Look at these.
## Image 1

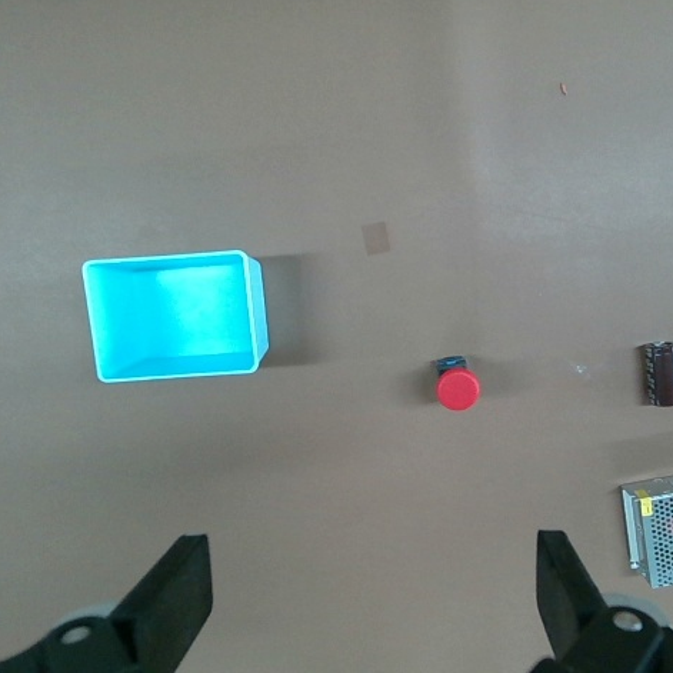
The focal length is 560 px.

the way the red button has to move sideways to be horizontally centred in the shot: left.
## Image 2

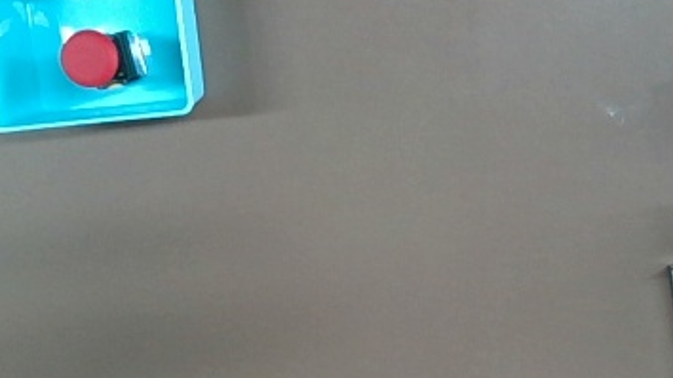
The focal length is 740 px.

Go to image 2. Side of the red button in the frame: left.
